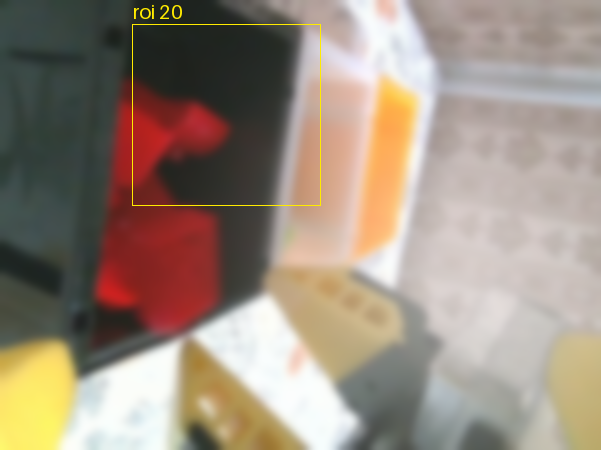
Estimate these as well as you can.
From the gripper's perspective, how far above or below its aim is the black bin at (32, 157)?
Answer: 0.007 m up
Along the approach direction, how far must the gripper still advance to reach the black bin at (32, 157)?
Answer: 0.085 m
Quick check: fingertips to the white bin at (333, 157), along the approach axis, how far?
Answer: 0.249 m
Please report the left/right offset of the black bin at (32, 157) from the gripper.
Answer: 0.096 m to the left
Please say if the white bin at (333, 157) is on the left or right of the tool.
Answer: right
